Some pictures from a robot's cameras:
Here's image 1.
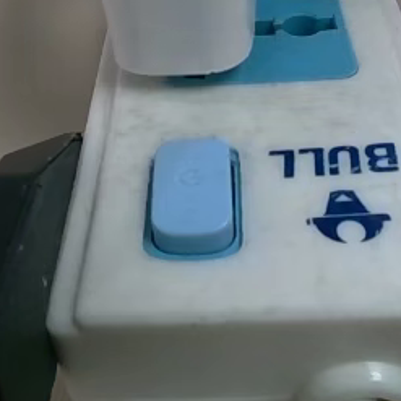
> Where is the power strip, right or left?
right
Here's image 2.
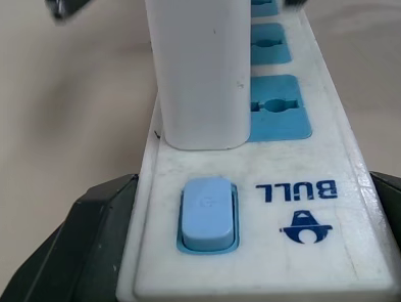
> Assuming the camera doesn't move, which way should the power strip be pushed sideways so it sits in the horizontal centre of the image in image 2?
left
